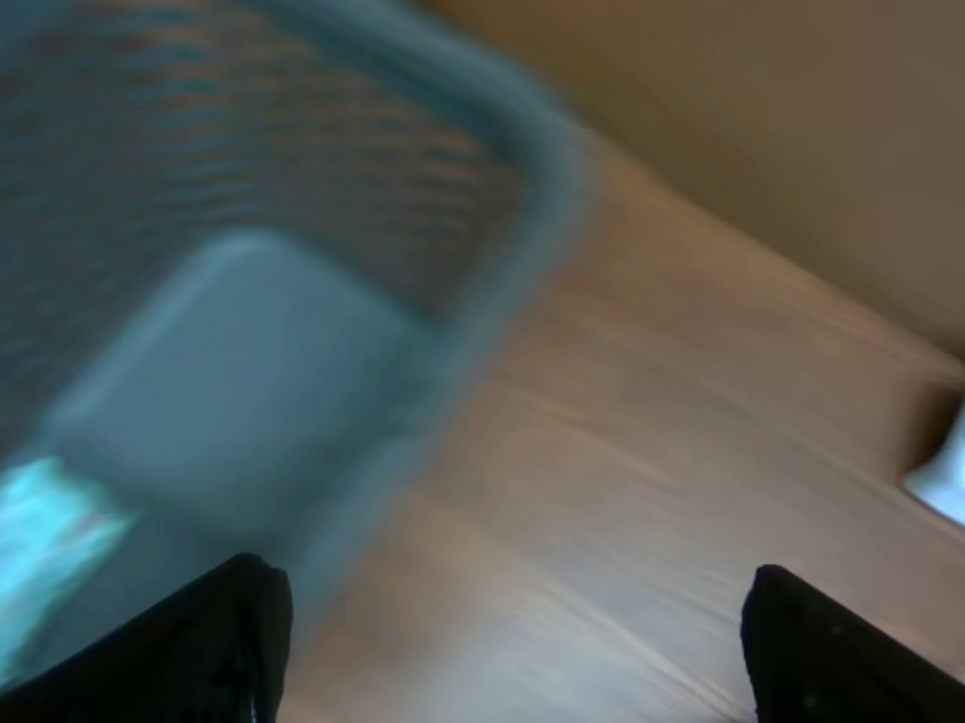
Tell me whether the teal packet at (47,525) is left or right of the end effector. left
What is the remaining forward travel for the fingers to reach the teal packet at (47,525)? 10.1 in
